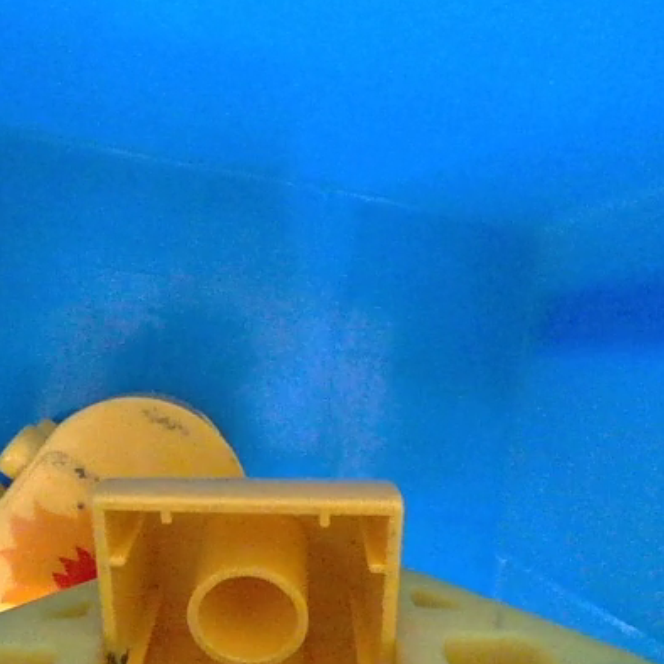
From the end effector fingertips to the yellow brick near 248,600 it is 1.8 centimetres.
